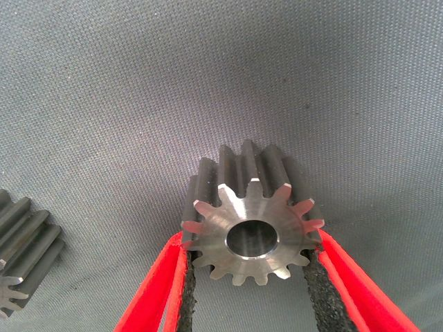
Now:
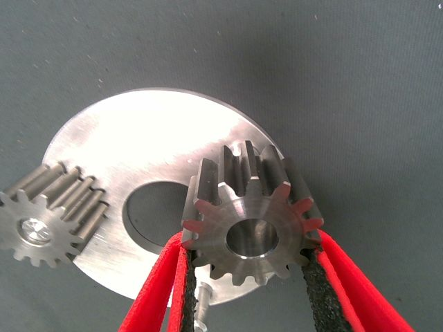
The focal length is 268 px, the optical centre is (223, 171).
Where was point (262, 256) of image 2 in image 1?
moved
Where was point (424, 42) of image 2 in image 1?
out of view
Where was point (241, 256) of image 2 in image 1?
moved
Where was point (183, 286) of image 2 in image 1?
on the gripper
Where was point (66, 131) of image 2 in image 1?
out of view
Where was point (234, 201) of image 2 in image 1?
moved
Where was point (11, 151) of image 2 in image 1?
out of view
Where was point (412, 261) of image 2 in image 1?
out of view
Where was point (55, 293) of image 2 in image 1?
out of view
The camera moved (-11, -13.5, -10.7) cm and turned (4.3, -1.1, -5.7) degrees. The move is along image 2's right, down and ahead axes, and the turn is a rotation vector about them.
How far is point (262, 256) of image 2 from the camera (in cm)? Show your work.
In image 1: it moved, so can't triangulate
Estimated depth ≈ 8.3 cm
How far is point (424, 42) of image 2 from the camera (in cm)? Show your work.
In image 1: out of view, so can't triangulate
Estimated depth ≈ 10.7 cm
